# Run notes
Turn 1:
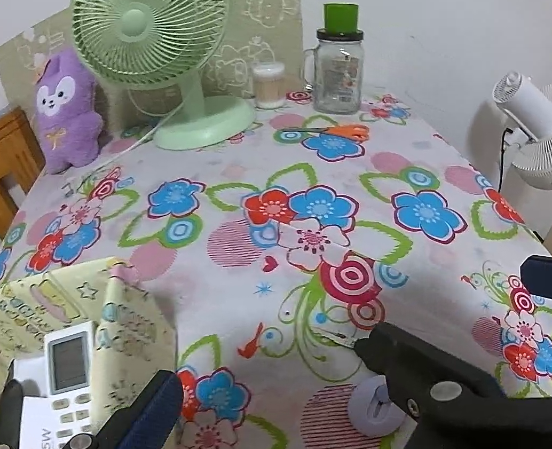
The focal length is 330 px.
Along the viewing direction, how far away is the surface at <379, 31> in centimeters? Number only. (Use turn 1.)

55.0

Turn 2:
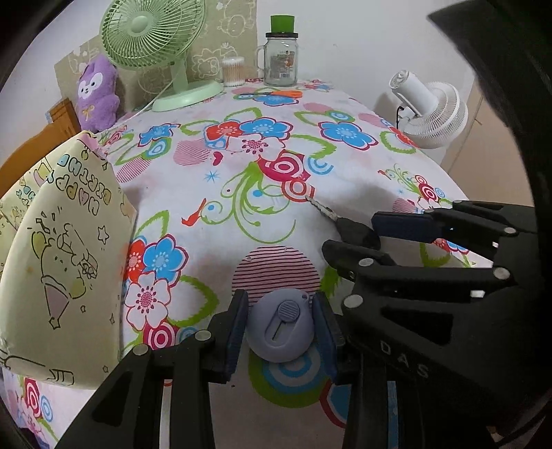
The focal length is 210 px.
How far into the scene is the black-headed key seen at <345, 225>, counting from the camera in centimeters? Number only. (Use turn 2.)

15.2

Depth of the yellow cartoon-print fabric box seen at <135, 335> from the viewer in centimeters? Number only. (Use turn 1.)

16.7

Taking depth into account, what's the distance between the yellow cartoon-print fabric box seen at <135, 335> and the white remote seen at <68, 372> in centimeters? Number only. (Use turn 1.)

6.4

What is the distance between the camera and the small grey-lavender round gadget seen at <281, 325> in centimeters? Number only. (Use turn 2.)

10.9

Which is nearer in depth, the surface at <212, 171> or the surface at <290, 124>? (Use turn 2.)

surface at <212, 171>

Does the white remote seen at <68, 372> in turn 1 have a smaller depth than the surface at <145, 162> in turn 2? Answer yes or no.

yes

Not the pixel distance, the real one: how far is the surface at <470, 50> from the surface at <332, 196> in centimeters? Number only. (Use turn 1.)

57.7

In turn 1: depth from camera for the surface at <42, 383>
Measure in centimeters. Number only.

20.8

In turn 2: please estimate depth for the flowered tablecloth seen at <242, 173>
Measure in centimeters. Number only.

19.6

